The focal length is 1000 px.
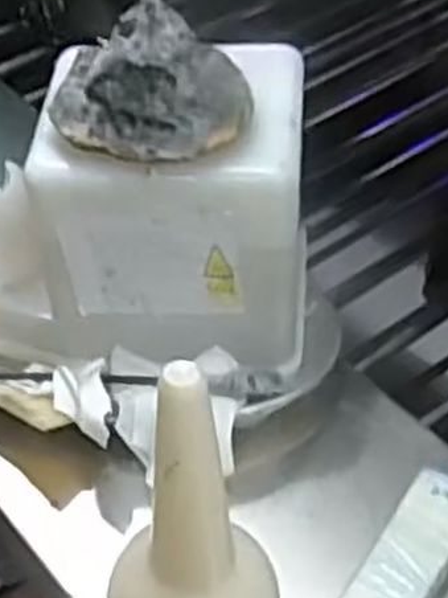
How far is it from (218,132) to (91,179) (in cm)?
7.3

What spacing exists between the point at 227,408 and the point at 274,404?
39 mm

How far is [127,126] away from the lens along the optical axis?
53.7 cm

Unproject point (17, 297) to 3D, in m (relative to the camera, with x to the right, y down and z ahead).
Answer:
(-0.134, -0.001, 0.644)

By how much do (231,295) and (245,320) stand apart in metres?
0.021

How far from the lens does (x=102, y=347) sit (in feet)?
2.046

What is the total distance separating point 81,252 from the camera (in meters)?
0.576

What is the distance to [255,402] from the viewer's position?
617 millimetres

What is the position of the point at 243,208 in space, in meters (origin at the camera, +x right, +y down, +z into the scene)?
(0.010, -0.048, 0.547)

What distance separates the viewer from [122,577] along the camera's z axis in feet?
1.655

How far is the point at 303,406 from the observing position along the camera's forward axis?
2.139 feet

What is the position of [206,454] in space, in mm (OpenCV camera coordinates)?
(-8, 67, 426)

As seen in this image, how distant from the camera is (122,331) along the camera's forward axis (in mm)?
615

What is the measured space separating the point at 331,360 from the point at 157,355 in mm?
113

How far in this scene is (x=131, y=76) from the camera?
534 millimetres

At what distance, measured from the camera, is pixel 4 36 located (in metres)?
1.073
